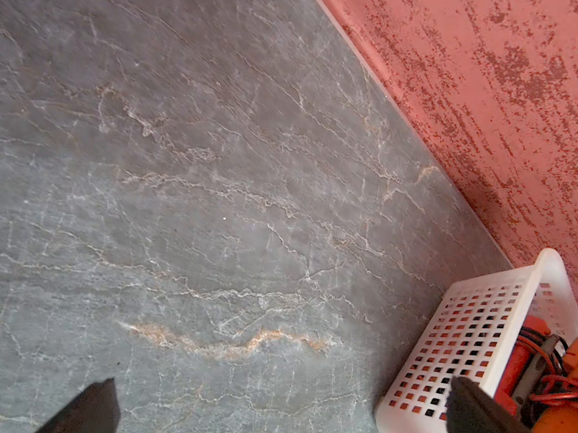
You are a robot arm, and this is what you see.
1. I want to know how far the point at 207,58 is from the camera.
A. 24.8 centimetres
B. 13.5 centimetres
A
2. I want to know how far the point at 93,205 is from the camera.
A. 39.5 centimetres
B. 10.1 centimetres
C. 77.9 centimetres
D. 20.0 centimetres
D
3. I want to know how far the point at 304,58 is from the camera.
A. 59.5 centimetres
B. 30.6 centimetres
B
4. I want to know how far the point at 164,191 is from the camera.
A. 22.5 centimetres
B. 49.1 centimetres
A
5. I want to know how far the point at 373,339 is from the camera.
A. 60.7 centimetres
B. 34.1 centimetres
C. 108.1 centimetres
B
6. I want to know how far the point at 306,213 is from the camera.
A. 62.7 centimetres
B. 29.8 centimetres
B
